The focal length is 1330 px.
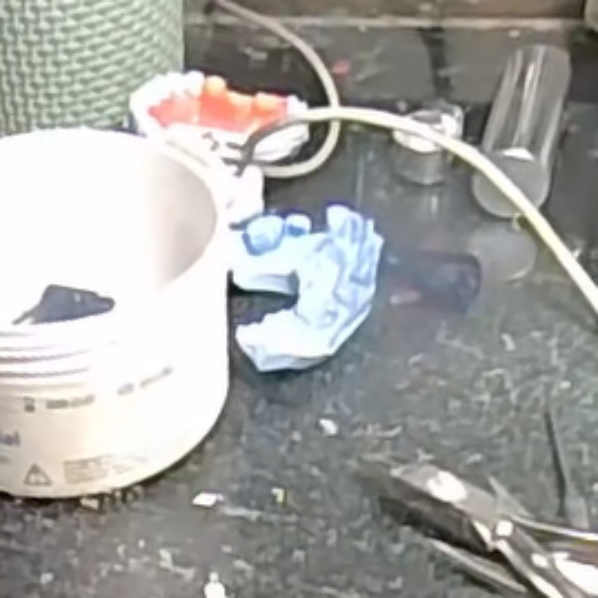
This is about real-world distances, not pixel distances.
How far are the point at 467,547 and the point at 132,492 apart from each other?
9.0 centimetres

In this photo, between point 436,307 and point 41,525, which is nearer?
point 41,525

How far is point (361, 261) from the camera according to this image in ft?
1.328

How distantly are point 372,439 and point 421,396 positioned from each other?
0.024 m

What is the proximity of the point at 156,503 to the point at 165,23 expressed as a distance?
0.687ft

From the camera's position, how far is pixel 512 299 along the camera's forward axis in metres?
0.427

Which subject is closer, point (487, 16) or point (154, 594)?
point (154, 594)

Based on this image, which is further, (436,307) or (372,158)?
(372,158)

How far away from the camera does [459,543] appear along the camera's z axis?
0.338m

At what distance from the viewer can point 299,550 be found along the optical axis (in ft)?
1.118

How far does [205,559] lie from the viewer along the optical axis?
1.105 ft

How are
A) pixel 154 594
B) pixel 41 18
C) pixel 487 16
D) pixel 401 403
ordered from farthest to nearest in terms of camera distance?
pixel 487 16, pixel 41 18, pixel 401 403, pixel 154 594

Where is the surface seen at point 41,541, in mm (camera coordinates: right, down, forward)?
(-67, 63, 340)

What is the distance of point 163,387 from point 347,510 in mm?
60

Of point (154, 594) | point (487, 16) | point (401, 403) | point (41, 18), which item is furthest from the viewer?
point (487, 16)

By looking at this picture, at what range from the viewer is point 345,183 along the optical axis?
0.479m

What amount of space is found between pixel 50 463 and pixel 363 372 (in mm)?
104

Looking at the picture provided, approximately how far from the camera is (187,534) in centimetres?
34.4

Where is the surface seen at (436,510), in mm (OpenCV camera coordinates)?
(35, 54, 339)

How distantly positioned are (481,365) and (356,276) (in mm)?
45

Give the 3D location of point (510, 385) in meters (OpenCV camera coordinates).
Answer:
(0.061, 0.026, 0.395)

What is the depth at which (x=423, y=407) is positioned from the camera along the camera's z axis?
0.386 m

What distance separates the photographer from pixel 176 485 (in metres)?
0.360
